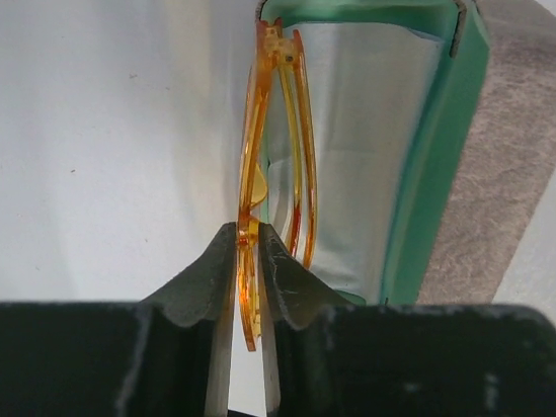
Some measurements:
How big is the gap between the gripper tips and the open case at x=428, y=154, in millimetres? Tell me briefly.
Something like 71mm.
